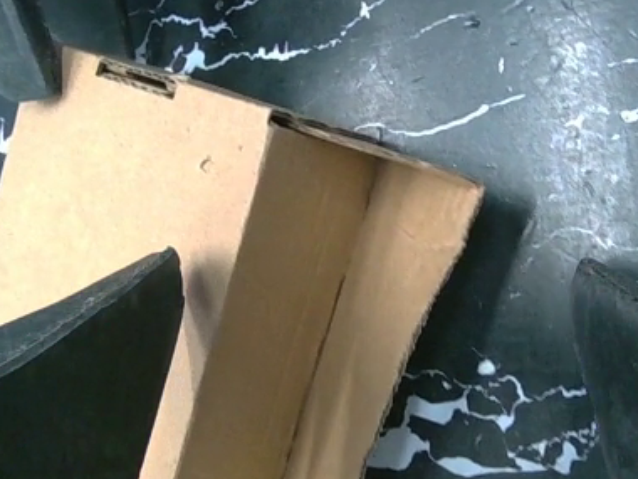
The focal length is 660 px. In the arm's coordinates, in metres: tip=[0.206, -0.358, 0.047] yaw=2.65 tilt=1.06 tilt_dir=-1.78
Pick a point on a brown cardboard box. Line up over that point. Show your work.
Brown cardboard box: pixel (316, 239)
Spot straight below the gripper: (408, 275)
Error right in the image ≈ -0.022 m
Error up in the image ≈ 0.009 m
Image right, in the arm's axes = (cos(yaw), sin(yaw)) = (cos(2.65), sin(2.65)) = (-0.882, 0.472)
Image up, in the arm's axes = (-sin(yaw), cos(yaw)) = (-0.472, -0.882)
Move = error right × image right + error up × image up = -0.022 × (-0.882, 0.472) + 0.009 × (-0.472, -0.882) = (0.015, -0.018) m
Target = tip + move = (0.206, -0.358) + (0.015, -0.018) = (0.221, -0.376) m
Length of the move = √(0.015² + (-0.018)²) = 0.023 m
Lined up to begin with (within 0.02 m)? 0.023 ≥ 0.02, so no
